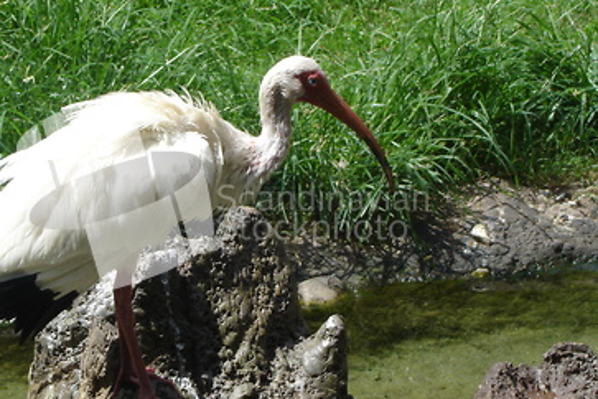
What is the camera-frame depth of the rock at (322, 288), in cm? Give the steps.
Edges: (298, 292), (341, 287)
Real span parallel to the image plane ≈ 23.7 cm
Span in the image = √((341 − 298)² + (292 − 287)²) = 43 px
Focal length ≈ 2340 px
Depth = focal length × real span / span in the image = 2340 × 23.7 / 43 = 1289.7 cm
